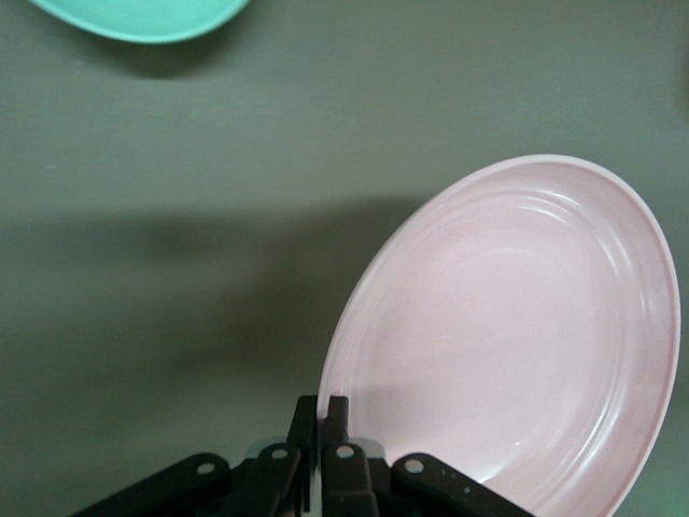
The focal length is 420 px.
(1) I'd like the distance from the camera to pixel (331, 136).
[A] 108.0 cm
[B] 56.3 cm
[C] 29.4 cm
Solution: C
(2) Is it more than 20 cm from the camera to pixel (472, 490)?
[A] Yes
[B] No
Solution: B
(3) Check which of pixel (494, 148) and pixel (408, 411) is farther from the camera.
[A] pixel (408, 411)
[B] pixel (494, 148)
Solution: B
(4) Range to pixel (520, 364)?
[A] 74.4 cm
[B] 19.2 cm
[C] 37.8 cm
[D] 146.4 cm
Solution: B
